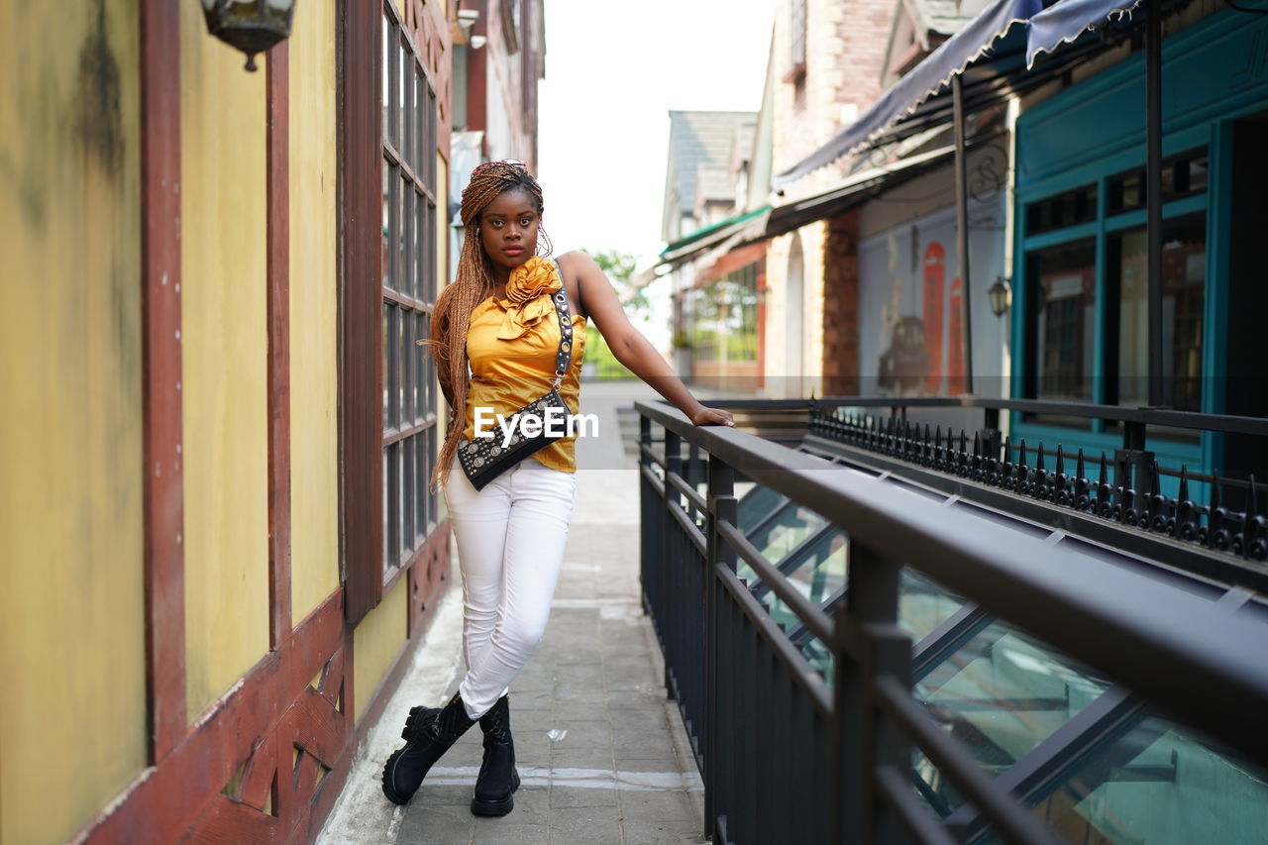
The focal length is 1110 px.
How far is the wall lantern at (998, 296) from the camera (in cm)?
1033.6
